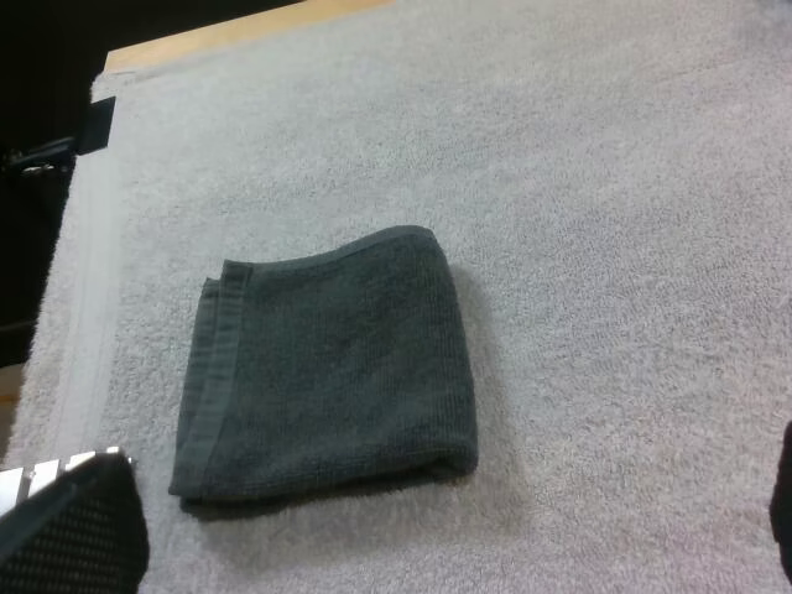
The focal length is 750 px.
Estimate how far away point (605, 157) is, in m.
0.47
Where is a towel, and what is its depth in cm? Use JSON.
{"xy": [328, 383], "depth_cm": 35.2}
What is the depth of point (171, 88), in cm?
63.1
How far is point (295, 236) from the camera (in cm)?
47.0
